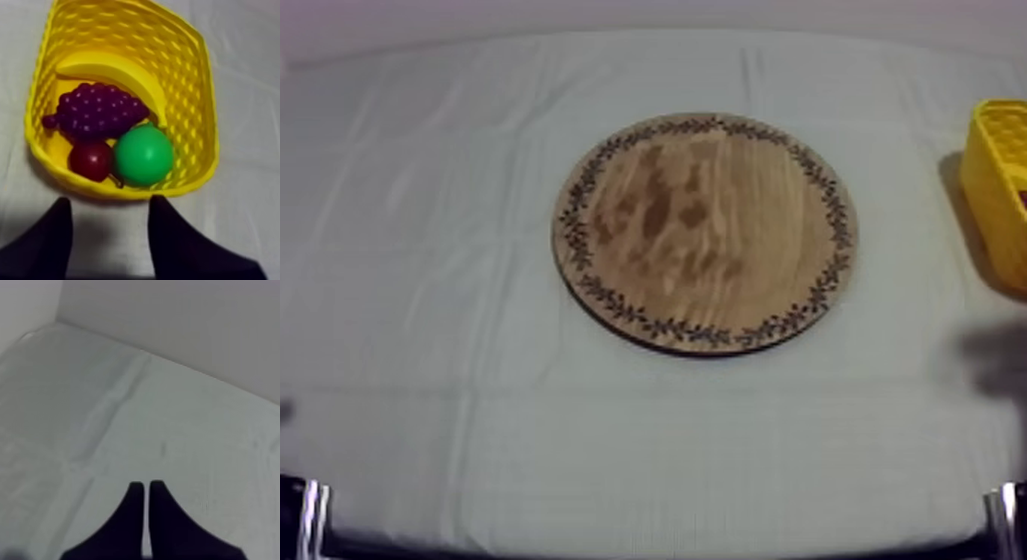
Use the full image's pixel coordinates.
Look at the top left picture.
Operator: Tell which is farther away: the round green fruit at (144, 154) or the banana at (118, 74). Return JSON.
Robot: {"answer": "banana"}
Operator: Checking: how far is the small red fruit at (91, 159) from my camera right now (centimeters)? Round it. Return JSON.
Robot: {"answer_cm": 29}
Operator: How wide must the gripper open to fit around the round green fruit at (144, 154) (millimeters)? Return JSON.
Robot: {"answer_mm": 65}
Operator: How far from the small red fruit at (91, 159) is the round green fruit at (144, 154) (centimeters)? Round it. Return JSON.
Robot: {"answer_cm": 5}
